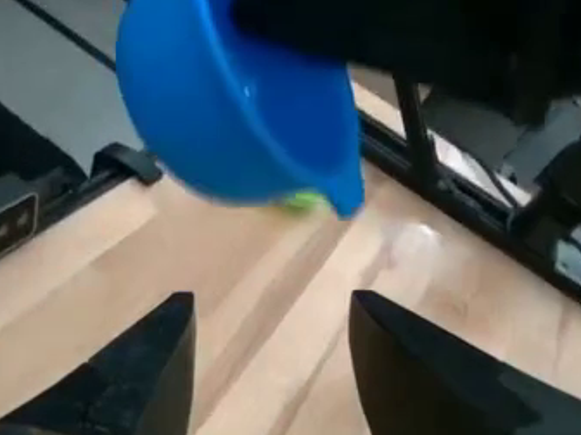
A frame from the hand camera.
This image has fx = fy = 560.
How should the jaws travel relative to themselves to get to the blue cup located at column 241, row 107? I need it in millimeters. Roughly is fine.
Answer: Left: 6 mm, up: 38 mm, forward: 12 mm.
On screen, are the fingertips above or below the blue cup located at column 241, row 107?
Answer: Below.
